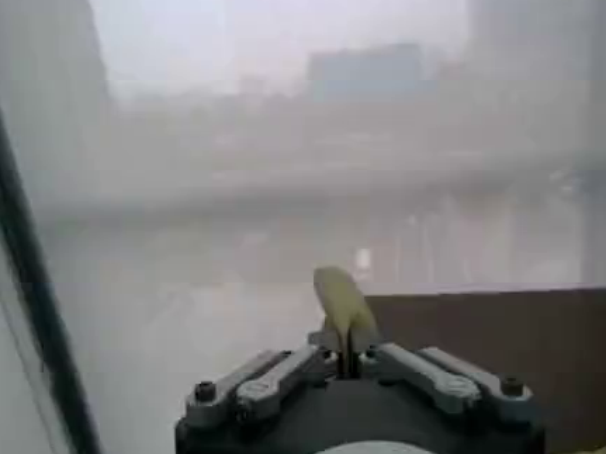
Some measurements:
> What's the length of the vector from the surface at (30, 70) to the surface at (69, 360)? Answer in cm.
61.9 centimetres.
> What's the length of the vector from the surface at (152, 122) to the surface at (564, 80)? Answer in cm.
70.0 centimetres.
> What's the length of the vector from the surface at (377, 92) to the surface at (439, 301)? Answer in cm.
35.3 centimetres.
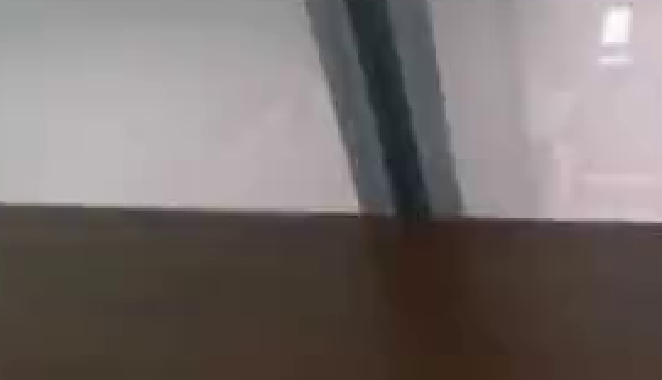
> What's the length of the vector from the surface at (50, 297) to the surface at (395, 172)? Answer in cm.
30.4 centimetres.
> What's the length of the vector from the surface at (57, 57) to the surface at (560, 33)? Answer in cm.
45.9 centimetres.
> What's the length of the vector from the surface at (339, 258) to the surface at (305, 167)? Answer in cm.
24.4 centimetres.
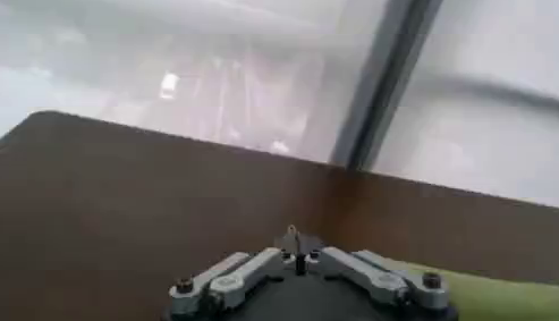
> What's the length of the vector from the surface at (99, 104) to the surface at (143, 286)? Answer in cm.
47.1 centimetres.
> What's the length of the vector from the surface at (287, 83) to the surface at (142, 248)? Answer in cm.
44.0 centimetres.
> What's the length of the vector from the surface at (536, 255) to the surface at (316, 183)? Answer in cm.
31.3 centimetres.
